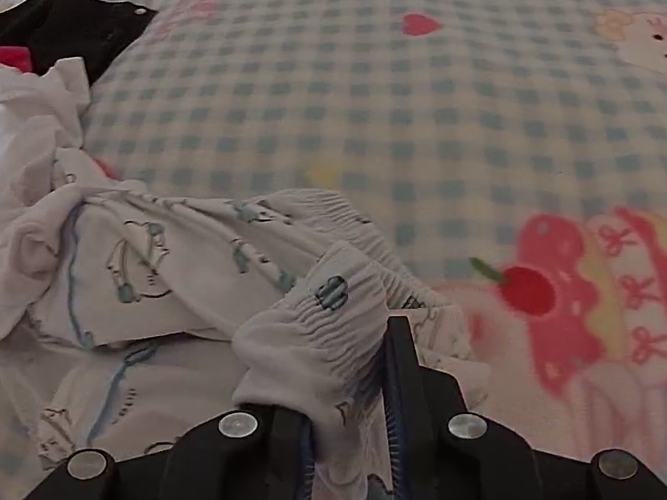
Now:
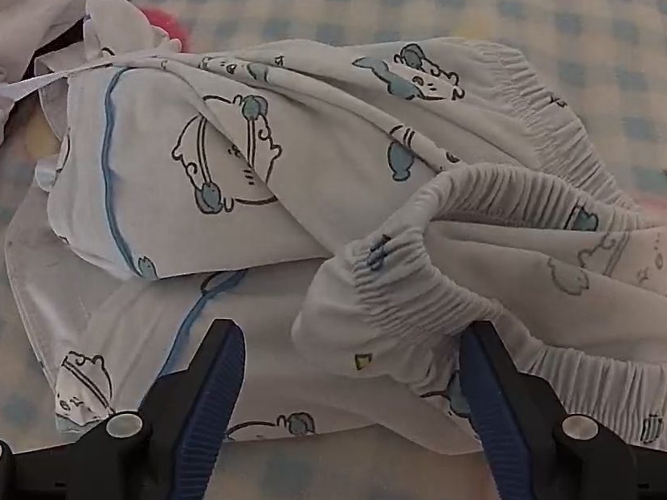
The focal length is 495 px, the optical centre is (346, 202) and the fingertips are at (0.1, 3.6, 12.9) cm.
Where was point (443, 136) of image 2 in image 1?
[275, 247]
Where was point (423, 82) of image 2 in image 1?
[266, 214]
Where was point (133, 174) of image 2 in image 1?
[85, 277]
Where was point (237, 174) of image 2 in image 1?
[144, 277]
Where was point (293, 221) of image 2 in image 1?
[183, 305]
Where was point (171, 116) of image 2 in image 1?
[107, 239]
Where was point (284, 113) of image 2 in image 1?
[174, 233]
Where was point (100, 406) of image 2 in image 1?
[68, 444]
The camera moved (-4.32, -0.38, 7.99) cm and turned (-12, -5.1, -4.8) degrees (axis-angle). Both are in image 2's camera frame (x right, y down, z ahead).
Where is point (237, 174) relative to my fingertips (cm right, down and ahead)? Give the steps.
Same point in image 1: (144, 277)
Lens distortion: too large to triangulate
Estimated depth ≈ 14.1 cm
Right of the camera = (x - centre x) × depth / focal length = (237 - 346) × 14.1 / 495 = -3.1 cm
Down from the camera = (y - centre y) × depth / focal length = (174 - 202) × 14.1 / 495 = -0.8 cm
Offset = (right, down, depth) - fingertips = (-3.1, -0.8, 14.1) - (0.1, 3.6, 12.9) = (-3.2, -4.4, 1.2) cm
Between the fingers? no
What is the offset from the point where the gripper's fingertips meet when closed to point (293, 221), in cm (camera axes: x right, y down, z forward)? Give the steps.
Same point in image 1: (183, 305)
Lens distortion: too large to triangulate
Estimated depth ≈ 13.8 cm
Right of the camera = (x - centre x) × depth / focal length = (293 - 346) × 13.8 / 495 = -1.5 cm
Down from the camera = (y - centre y) × depth / focal length = (221 - 202) × 13.8 / 495 = 0.5 cm
Offset = (right, down, depth) - fingertips = (-1.5, 0.5, 13.8) - (0.1, 3.6, 12.9) = (-1.6, -3.1, 0.9) cm
Between the fingers? no
